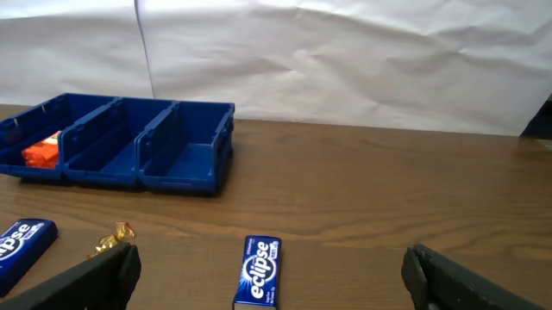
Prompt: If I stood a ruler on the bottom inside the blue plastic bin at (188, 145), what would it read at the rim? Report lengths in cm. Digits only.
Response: 8.0

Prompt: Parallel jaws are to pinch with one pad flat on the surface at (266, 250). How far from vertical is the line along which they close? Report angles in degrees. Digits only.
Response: 5

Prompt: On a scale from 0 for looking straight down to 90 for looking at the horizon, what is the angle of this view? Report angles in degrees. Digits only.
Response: 60

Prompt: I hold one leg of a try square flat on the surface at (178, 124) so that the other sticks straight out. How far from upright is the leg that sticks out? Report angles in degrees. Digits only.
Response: 88

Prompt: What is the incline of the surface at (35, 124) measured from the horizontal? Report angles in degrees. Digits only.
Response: 88

